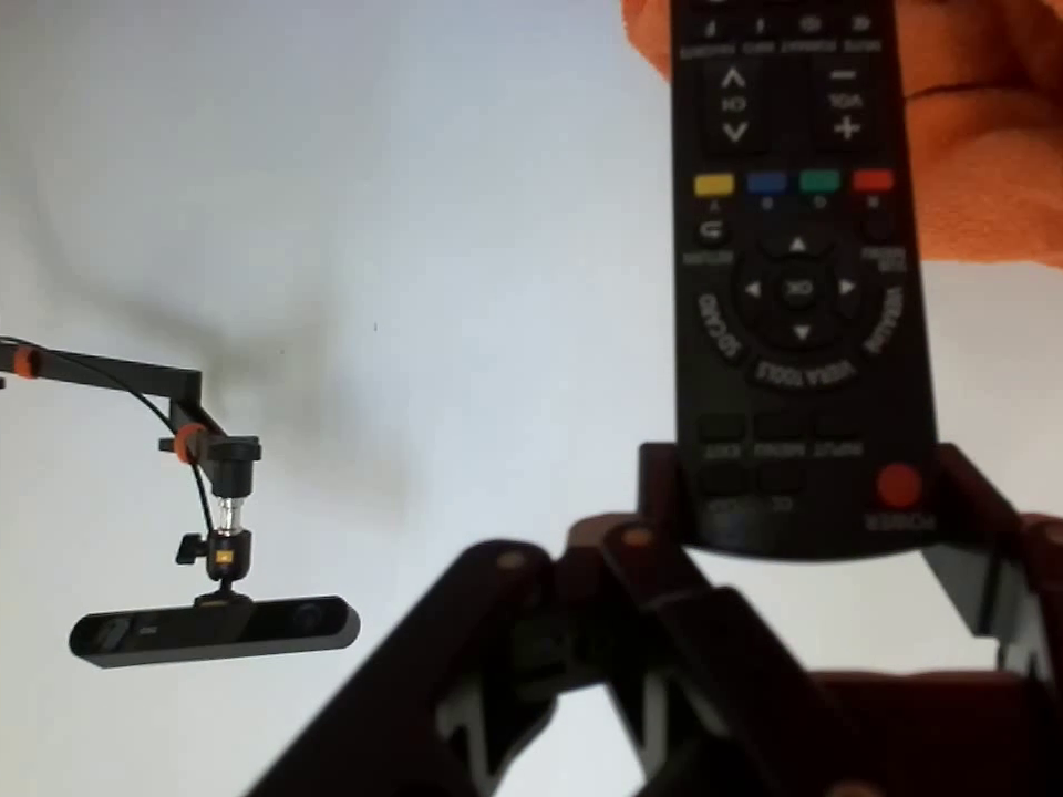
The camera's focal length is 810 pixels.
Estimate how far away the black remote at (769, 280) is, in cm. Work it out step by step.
Actual span ≈ 4.6 cm
Edge pixels: (674, 283), (919, 276)
Span in the image = √((919 − 674)² + (283 − 276)²) = 245 px
Distance = focal length × actual span ÷ span in the image = 810 × 4.6 ÷ 245 = 15.2 cm
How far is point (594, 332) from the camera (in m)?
0.58
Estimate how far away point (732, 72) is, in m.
0.17
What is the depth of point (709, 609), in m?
0.10
